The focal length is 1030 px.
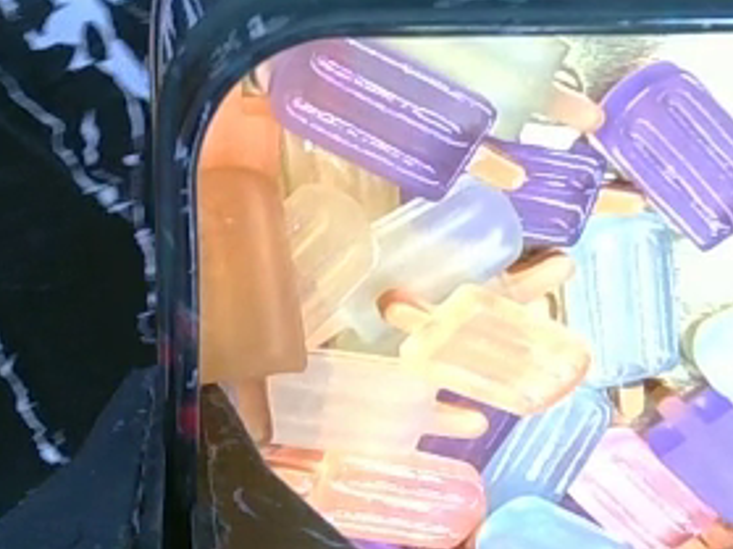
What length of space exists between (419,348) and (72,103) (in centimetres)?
12.4

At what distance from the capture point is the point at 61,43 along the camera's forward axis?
9.25 inches

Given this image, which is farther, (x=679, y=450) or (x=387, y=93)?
(x=679, y=450)

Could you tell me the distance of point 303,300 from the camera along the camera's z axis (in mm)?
148

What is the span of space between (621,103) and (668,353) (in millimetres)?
40

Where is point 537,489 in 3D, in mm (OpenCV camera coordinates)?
(26, 33, 165)

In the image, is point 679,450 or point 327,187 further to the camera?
point 679,450

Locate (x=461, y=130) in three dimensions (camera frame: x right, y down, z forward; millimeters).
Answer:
(13, -21, 151)

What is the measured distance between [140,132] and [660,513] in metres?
0.142

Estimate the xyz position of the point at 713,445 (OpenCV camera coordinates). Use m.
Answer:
(0.054, 0.027, 0.172)

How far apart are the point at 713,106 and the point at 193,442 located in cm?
9.3

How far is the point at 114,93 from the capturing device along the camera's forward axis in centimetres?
24.1

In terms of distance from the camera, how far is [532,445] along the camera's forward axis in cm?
16.3

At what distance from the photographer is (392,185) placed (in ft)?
0.493

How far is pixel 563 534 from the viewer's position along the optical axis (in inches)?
6.62

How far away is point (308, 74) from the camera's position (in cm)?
14.2

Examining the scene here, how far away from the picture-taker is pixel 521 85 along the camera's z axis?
5.97 inches

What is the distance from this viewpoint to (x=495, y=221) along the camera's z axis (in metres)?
0.155

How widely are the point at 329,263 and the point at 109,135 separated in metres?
0.112
